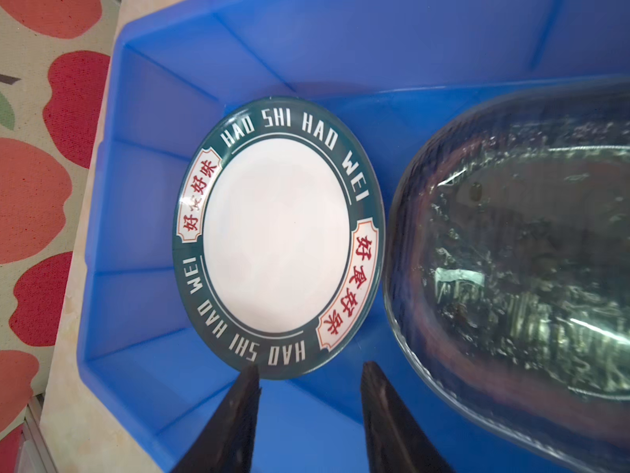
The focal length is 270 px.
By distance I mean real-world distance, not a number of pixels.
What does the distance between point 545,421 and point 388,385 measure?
0.312 feet

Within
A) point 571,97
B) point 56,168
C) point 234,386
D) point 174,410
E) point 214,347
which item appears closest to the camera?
point 234,386

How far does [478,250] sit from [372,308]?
0.248ft

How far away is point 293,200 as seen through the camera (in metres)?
0.195

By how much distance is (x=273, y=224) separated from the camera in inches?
8.06

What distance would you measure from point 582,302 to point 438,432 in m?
0.105

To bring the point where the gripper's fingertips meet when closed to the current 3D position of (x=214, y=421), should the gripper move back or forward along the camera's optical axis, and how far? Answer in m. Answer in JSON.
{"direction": "back", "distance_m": 0.028}

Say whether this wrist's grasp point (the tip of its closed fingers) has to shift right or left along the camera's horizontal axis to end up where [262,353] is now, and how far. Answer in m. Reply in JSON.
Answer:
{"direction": "left", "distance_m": 0.034}

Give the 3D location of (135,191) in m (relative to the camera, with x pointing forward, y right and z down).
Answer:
(0.203, -0.141, -0.034)

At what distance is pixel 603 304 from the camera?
0.119 m

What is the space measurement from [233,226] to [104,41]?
0.472m

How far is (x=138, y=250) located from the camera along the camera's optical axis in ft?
0.696

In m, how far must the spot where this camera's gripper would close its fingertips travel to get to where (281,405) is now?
0.117

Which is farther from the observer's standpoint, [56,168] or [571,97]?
[56,168]

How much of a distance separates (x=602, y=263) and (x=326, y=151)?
14.4 centimetres

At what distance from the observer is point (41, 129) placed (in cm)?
40.5

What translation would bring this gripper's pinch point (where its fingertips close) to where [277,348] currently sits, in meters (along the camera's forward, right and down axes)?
(0.089, -0.022, 0.025)

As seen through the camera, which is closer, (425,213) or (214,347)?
(425,213)

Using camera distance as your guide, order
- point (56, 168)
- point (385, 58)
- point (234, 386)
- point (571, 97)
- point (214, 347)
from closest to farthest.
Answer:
point (234, 386) < point (571, 97) < point (385, 58) < point (214, 347) < point (56, 168)

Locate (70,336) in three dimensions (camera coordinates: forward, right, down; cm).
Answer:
(43.4, -40.6, 15.3)

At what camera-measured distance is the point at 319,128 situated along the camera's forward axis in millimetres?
170

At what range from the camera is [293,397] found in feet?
0.655

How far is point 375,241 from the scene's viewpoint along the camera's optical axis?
149 millimetres

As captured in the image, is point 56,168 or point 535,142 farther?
point 56,168

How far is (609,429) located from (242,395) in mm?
148

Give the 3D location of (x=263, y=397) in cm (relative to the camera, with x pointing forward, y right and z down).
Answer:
(19.6, -3.8, 10.9)

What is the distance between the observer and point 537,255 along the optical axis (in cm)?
13.1
